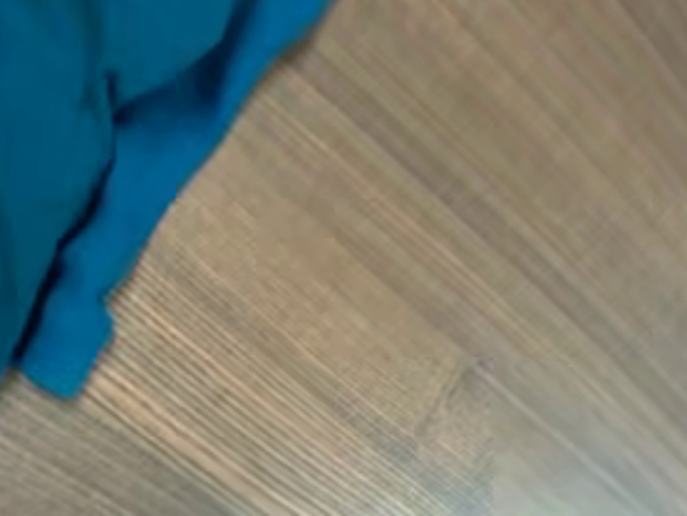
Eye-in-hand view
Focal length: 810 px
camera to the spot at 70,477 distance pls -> 24.8 centimetres
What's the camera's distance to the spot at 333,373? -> 29.5 centimetres
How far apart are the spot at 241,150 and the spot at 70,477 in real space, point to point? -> 12.4 centimetres
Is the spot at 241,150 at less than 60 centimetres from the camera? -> yes
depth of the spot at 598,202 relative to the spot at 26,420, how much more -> 12.1 centimetres
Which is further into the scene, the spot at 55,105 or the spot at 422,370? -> the spot at 422,370
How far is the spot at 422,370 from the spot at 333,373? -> 3.9 centimetres
